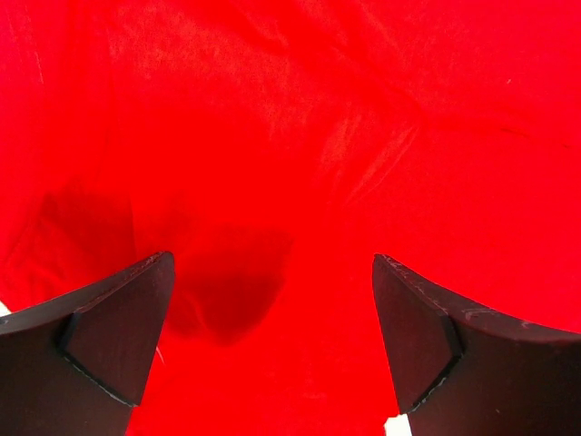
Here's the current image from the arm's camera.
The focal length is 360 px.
Input: Which is the far one, the point at (x=337, y=298) or the point at (x=102, y=396)?
Output: point at (x=337, y=298)
Input: Relative to the camera, is the point at (x=184, y=306) farther off than the point at (x=347, y=346)?
Output: no
Input: Find the depth of the point at (x=310, y=243). Measure in millimeters. Digits only.
Output: 236
Input: Judging from the image, how far is the point at (x=310, y=243) from the point at (x=347, y=346) in millimeters? Digits only.
Output: 93
